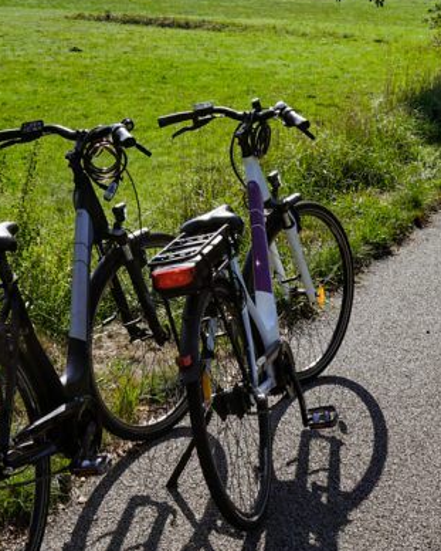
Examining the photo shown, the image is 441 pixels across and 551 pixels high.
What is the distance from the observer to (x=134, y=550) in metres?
3.61

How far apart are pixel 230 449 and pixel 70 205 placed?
9.61 metres

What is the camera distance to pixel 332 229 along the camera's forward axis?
17.4ft

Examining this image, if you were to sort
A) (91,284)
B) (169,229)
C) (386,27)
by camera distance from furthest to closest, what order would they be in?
1. (386,27)
2. (169,229)
3. (91,284)

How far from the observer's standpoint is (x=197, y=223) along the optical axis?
3.80 metres

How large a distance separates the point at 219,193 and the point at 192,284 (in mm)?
4749

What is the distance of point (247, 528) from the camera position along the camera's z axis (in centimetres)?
366

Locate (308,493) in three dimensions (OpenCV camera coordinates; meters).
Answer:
(0.37, 0.91, 3.99)

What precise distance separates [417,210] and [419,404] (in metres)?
3.77

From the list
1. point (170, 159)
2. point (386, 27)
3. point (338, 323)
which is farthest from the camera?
point (386, 27)

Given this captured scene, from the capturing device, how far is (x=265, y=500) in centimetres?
375

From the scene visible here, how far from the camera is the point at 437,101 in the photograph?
41.1ft

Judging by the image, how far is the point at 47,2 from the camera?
72827mm

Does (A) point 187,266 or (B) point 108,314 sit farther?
(B) point 108,314

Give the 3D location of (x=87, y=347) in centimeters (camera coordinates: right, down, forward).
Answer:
(-56, 29, 376)

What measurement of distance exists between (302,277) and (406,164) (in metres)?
5.03

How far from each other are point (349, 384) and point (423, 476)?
995 mm

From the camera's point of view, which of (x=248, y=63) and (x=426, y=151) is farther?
(x=248, y=63)

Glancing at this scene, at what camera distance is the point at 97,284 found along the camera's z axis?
13.3ft

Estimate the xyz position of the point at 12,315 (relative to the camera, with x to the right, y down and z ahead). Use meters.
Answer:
(-0.79, 0.14, 3.37)

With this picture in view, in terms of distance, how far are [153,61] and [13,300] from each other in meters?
31.1

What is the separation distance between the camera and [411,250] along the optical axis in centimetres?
734

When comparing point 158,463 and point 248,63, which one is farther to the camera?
point 248,63
